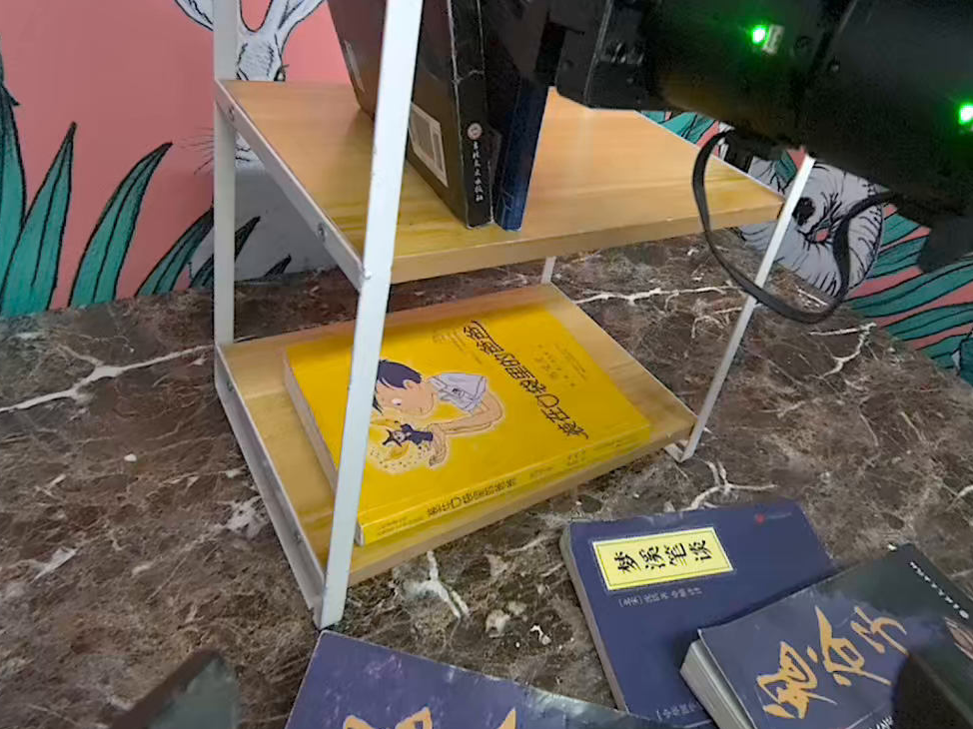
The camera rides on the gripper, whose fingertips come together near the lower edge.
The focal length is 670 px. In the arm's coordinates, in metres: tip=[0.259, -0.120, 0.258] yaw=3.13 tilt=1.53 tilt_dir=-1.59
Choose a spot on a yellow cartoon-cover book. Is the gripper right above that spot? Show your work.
Yellow cartoon-cover book: at (481, 415)
Where the gripper would land: below the image
Offset right in the image: about -0.007 m
Offset up in the image: about 0.294 m
Image right, in the arm's axes = (cos(yaw), sin(yaw)) = (cos(3.13), sin(3.13)) = (-1.000, 0.012)
Image up, in the arm's axes = (-sin(yaw), cos(yaw)) = (-0.012, -1.000)
Move = offset right * image right + offset up * image up = -0.007 * (-1.000, 0.012) + 0.294 * (-0.012, -1.000) = (0.003, -0.294) m
Goal = tip + move = (0.259, -0.120) + (0.003, -0.294) = (0.262, -0.414) m
Length of the move = sqrt(0.003^2 + (-0.294)^2) = 0.294 m
Lined up (within 0.02 m)? 0.294 >= 0.02, so no
